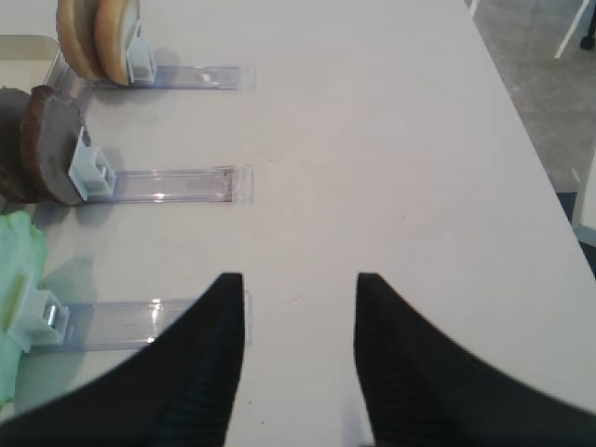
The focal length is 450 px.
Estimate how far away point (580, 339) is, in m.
0.316
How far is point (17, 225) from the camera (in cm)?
26.1
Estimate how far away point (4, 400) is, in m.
0.242
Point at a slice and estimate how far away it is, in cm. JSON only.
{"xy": [116, 18], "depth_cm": 35.0}
